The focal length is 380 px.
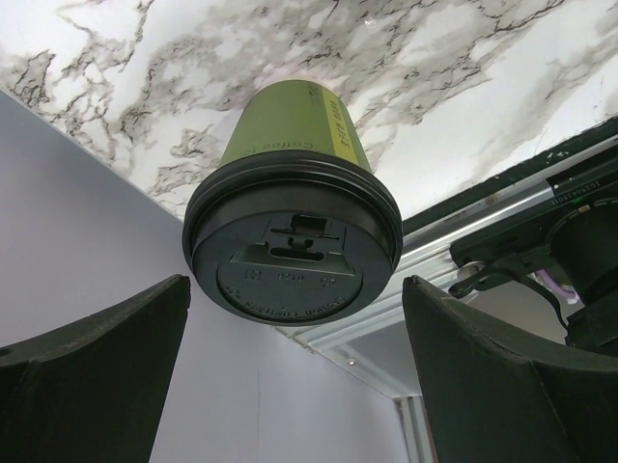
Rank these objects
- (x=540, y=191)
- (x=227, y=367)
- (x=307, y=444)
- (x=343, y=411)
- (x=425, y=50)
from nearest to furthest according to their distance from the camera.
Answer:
1. (x=425, y=50)
2. (x=540, y=191)
3. (x=227, y=367)
4. (x=307, y=444)
5. (x=343, y=411)

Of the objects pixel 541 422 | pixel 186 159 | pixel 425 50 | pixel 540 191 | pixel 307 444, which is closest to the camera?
pixel 541 422

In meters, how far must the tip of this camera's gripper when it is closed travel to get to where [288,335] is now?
0.276

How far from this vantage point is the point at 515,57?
20.7 centimetres

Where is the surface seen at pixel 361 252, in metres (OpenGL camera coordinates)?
(0.018, -0.006, -0.136)

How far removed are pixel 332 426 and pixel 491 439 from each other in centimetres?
36.9

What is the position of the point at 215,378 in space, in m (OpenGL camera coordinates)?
(-0.078, -0.116, -0.306)

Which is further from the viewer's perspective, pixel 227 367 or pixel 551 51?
pixel 227 367

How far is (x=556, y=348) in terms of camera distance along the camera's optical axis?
77mm

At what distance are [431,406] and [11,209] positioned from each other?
10.03 inches

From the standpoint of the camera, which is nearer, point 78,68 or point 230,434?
point 78,68

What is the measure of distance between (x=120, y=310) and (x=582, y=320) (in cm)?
25.6

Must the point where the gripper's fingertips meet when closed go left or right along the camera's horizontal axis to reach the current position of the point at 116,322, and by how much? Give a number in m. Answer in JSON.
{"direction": "left", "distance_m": 0.043}

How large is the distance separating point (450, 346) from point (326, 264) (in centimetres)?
5.9

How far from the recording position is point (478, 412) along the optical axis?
0.084 meters

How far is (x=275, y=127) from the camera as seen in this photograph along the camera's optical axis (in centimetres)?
15.0

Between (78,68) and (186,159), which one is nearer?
(78,68)

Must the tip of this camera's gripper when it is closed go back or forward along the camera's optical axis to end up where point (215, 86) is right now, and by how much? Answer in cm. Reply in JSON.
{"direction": "forward", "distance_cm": 6.6}

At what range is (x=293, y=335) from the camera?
0.411 metres

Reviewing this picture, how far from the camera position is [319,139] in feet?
0.465

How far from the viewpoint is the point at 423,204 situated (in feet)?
0.928

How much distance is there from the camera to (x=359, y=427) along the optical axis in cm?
45.0

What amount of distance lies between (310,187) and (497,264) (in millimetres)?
262

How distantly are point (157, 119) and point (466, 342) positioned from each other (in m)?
0.215

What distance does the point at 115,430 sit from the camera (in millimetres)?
93

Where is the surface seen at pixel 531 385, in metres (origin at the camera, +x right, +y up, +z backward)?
(0.037, -0.025, -0.063)

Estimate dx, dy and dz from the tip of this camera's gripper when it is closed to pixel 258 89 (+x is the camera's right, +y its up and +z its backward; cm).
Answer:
(-2.4, 10.3, -6.8)
